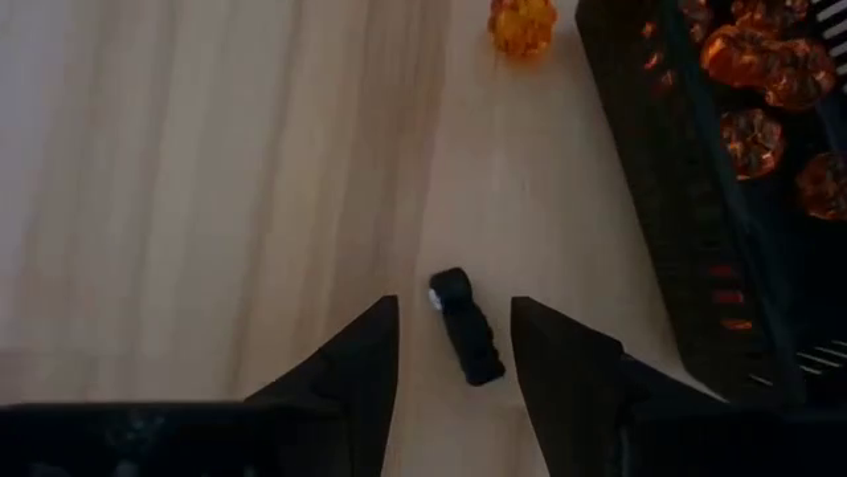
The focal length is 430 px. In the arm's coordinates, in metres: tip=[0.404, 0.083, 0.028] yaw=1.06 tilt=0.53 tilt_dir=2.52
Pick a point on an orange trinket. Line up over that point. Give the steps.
Orange trinket: at (522, 24)
Spot straight below the gripper: (455, 317)
Error right in the image ≈ 0.022 m
Error up in the image ≈ 0.095 m
Image right, in the arm's axes = (cos(yaw), sin(yaw)) = (cos(1.06), sin(1.06)) = (0.489, 0.872)
Image up, in the arm's axes = (-sin(yaw), cos(yaw)) = (-0.872, 0.489)
Move = error right × image right + error up × image up = 0.022 × (0.489, 0.872) + 0.095 × (-0.872, 0.489) = (-0.072, 0.066) m
Target = tip + move = (0.404, 0.083) + (-0.072, 0.066) = (0.332, 0.149) m
Length of the move = √((-0.072)² + 0.066²) = 0.098 m
Already lined up (within 0.02 m)? 0.098 ≥ 0.02, so no
